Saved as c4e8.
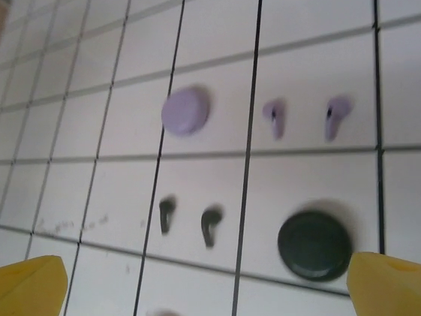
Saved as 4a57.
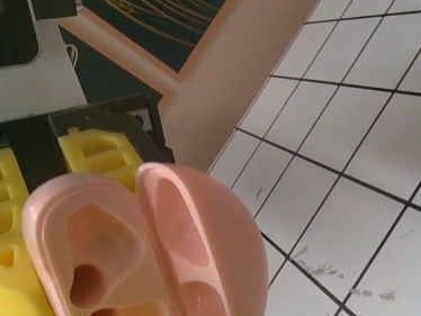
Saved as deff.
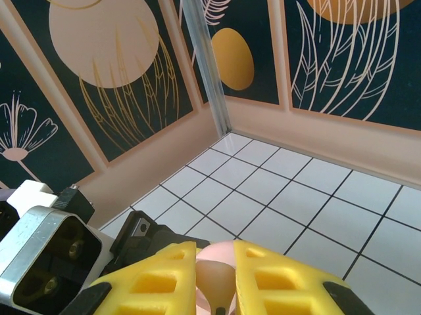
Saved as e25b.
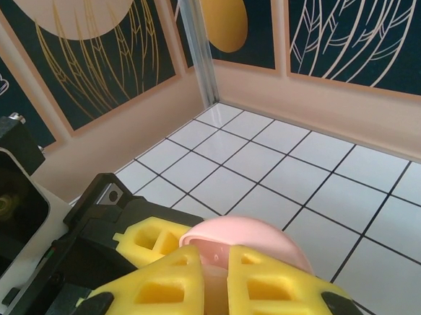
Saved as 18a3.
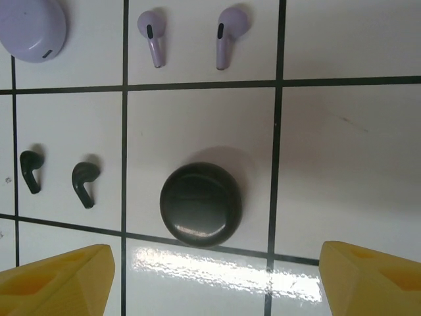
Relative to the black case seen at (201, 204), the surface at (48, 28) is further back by 25 mm.
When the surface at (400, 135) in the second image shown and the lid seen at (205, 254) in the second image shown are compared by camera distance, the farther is the surface at (400, 135) in the second image shown.
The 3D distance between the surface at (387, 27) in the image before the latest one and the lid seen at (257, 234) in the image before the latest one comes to 513 mm.
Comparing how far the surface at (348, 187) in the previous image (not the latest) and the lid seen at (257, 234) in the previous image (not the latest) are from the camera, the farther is the surface at (348, 187) in the previous image (not the latest).
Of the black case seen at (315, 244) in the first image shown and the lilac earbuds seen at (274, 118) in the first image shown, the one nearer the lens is the black case.
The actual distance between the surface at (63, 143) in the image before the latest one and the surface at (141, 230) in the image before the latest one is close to 603 mm.
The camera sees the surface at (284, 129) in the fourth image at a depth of 671 mm.
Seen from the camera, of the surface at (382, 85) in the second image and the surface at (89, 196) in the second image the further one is the surface at (382, 85) in the second image.
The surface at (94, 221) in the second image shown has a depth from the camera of 96 mm.
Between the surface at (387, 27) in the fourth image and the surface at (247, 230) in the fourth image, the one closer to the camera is the surface at (247, 230) in the fourth image.
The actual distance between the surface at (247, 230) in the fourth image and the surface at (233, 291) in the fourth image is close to 33 mm.
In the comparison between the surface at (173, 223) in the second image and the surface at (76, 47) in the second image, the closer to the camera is the surface at (173, 223) in the second image.
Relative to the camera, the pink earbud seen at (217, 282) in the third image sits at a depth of 92 mm.
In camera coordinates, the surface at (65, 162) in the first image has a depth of 390 mm.
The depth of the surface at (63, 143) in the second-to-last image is 639 mm.
